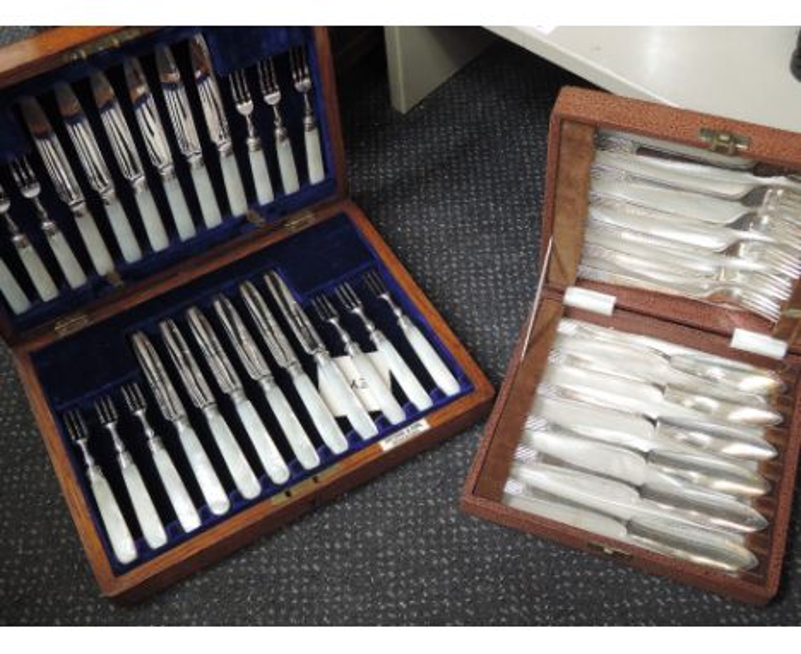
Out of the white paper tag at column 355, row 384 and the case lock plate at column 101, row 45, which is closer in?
the case lock plate

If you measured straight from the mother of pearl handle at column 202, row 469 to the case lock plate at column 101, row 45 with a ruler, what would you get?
about 34.3 centimeters

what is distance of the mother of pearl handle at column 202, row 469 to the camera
about 104.8 centimeters

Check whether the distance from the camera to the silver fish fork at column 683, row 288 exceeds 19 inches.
yep

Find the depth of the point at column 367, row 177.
about 131.4 centimeters

